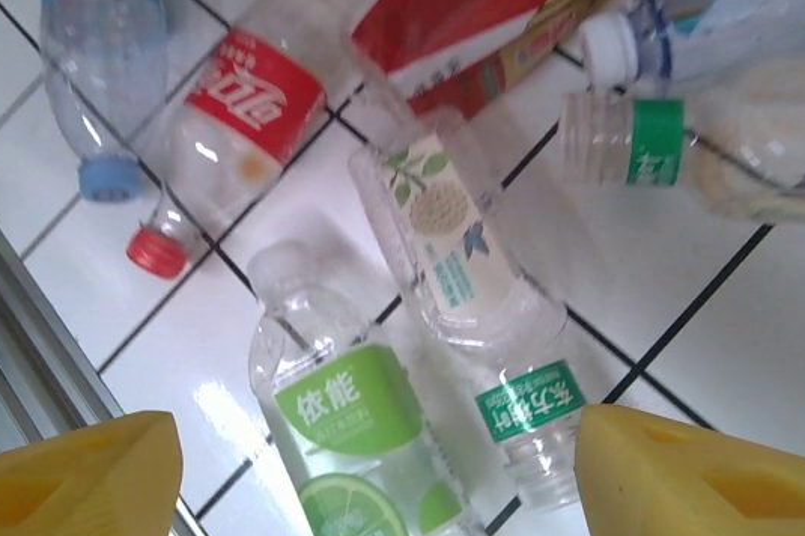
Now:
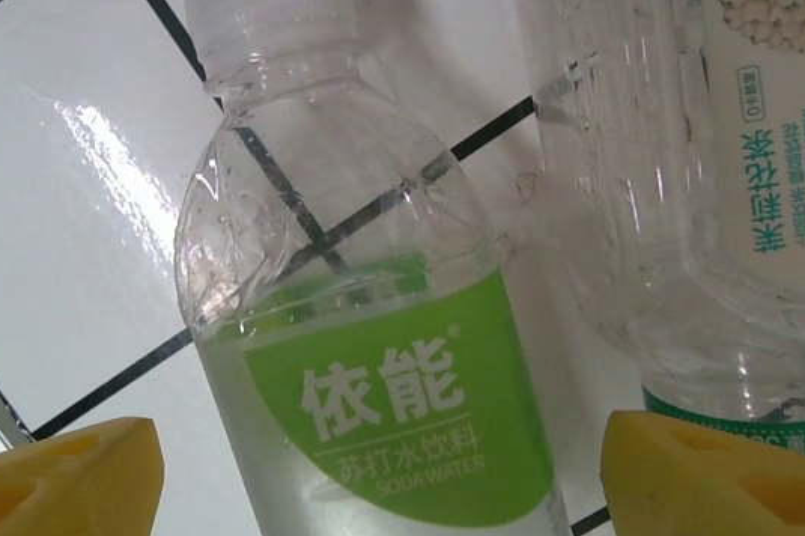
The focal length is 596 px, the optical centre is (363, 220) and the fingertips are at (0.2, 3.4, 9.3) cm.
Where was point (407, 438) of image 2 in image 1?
[340, 417]
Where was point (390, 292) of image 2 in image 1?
[326, 357]
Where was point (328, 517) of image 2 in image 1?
[315, 461]
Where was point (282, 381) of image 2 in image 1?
[289, 404]
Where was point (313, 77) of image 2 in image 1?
[296, 287]
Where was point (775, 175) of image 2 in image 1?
[447, 278]
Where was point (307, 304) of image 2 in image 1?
[296, 371]
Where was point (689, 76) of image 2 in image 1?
[410, 250]
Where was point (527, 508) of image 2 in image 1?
[399, 442]
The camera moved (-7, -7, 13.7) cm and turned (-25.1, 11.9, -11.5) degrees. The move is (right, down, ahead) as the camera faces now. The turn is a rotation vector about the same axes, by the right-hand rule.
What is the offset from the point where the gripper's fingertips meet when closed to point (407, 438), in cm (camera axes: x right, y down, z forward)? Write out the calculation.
Match in image 1: (340, 417)
Lens distortion: small
Corrected for the turn = (340, 417) rotated by (25.1, -11.9, 11.5) degrees = (203, 131)
Shift in y = 131 - 438 = -307 px
Pixels from centre = 131 - 220 = -89 px
Depth = (focal length * move down - pixels from centre * move ahead) / shift = (596 * (-7) - (-89) * 13.7) / (-307) = (-4172 - (-1219.3)) / (-307) = -2952.7 / (-307) = 9.6 cm
Right of the camera = (x - centre x) * depth / focal length = (407 - 363) * 9.6 / 596 = 0.7 cm
Down from the camera = (y - centre y) * depth / focal length = (438 - 220) * 9.6 / 596 = 3.5 cm
From the fingertips = (right, down, depth) - fingertips = (0.7, 3.5, 9.6) - (0.2, 3.4, 9.3) = (0.5, 0.1, 0.3) cm
Would closing now pinch that exact spot? yes
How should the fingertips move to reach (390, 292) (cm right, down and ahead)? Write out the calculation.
Match in image 1: (326, 357)
Lens distortion: small
Corrected for the turn = (326, 357) rotated by (25.1, -11.9, 11.5) degrees = (196, 69)
Shift in y = 69 - 292 = -223 px
Pixels from centre = 69 - 220 = -151 px
Depth = (focal length * move down - pixels from centre * move ahead) / shift = (596 * (-7) - (-151) * 13.7) / (-223) = (-4172 - (-2068.7)) / (-223) = -2103.3 / (-223) = 9.4 cm
Right of the camera = (x - centre x) * depth / focal length = (390 - 363) * 9.4 / 596 = 0.4 cm
Down from the camera = (y - centre y) * depth / focal length = (292 - 220) * 9.4 / 596 = 1.1 cm
From the fingertips = (right, down, depth) - fingertips = (0.4, 1.1, 9.4) - (0.2, 3.4, 9.3) = (0.2, -2.3, 0.1) cm
Would closing now pinch that exact spot? no
